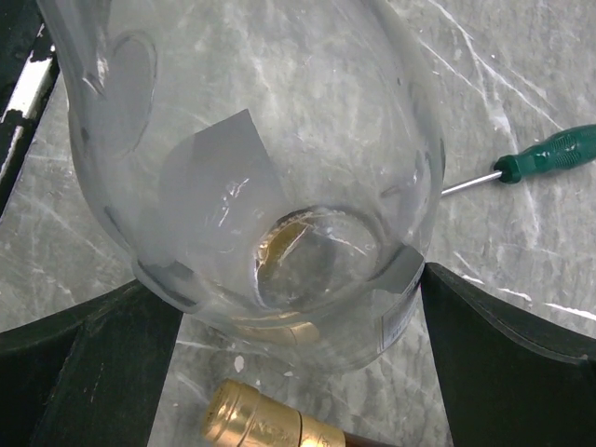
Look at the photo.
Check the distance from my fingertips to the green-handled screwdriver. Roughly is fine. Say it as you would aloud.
twenty-three centimetres
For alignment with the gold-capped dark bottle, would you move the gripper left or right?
left
